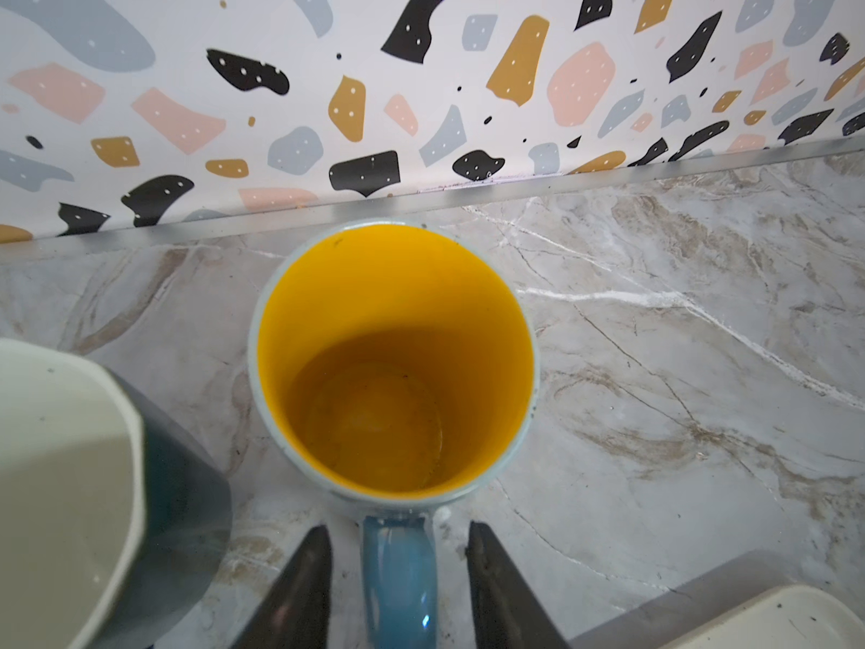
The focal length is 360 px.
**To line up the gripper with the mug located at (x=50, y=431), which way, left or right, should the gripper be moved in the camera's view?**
left

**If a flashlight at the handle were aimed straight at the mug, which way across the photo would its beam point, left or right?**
left

